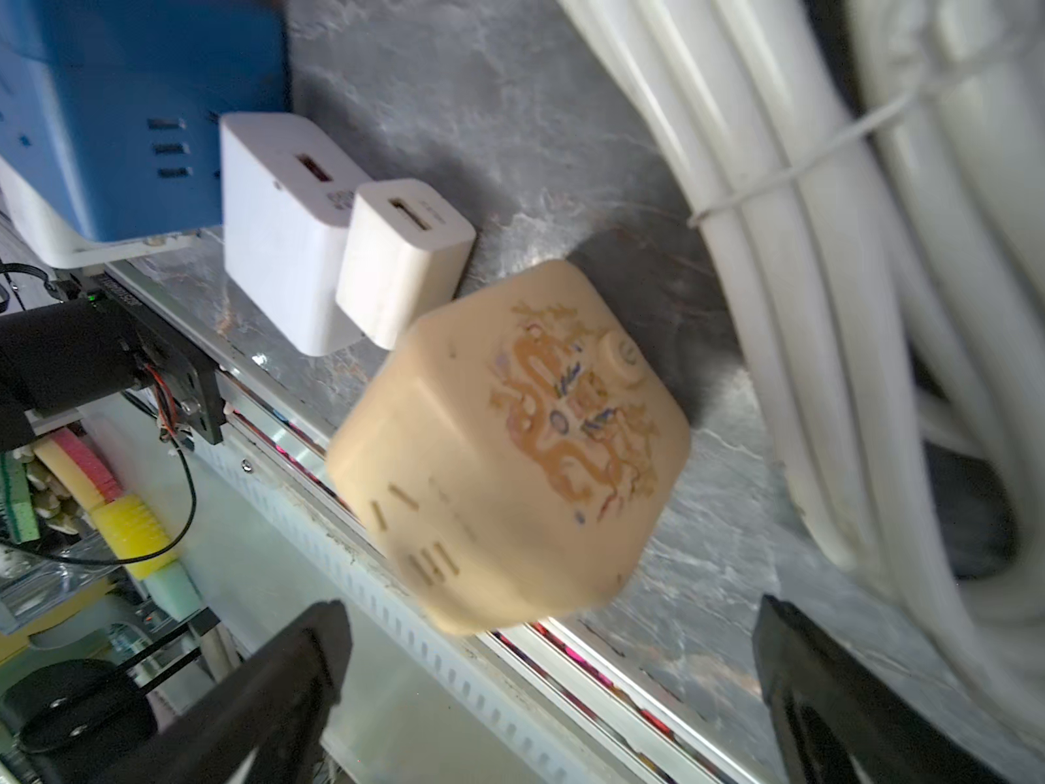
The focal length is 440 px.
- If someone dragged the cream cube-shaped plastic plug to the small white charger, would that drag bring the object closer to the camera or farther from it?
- farther
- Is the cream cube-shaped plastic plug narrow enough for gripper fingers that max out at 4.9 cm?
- nope
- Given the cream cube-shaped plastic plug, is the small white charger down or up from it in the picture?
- up
